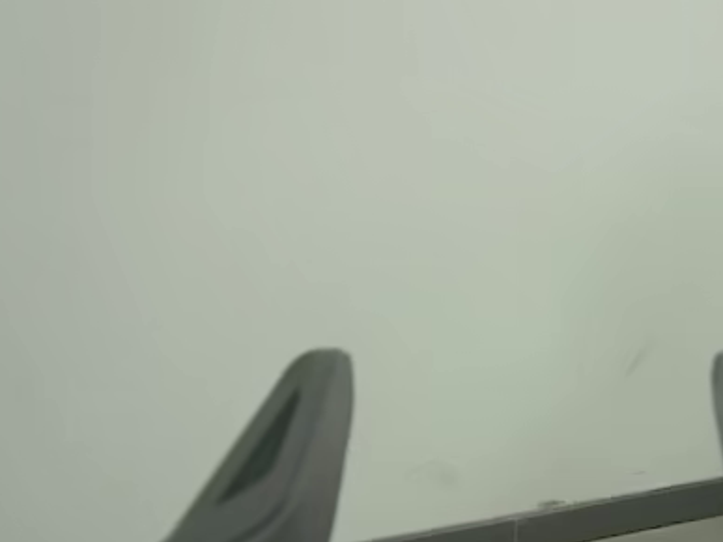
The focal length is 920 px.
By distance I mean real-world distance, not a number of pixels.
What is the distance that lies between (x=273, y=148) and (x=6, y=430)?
0.283 m

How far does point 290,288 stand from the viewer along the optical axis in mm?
689

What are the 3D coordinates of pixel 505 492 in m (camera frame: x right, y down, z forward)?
(0.127, 0.197, 0.806)

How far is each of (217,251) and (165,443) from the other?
166 mm

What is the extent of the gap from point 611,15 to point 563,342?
27.0cm

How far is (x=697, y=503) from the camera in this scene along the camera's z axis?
2.755 ft

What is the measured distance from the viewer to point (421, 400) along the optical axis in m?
0.748

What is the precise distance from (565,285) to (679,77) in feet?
0.609

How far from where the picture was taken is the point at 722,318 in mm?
751

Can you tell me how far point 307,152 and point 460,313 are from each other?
176 mm

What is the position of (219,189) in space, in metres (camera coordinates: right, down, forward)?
(-0.094, -0.056, 0.648)

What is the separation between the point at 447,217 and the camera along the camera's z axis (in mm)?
677

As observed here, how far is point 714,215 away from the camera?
0.702m

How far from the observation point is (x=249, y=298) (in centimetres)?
68.7

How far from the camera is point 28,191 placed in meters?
0.635

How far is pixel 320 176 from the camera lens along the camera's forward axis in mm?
651

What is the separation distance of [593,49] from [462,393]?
29.7 cm

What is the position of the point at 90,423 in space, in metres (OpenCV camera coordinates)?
(-0.193, 0.110, 0.717)
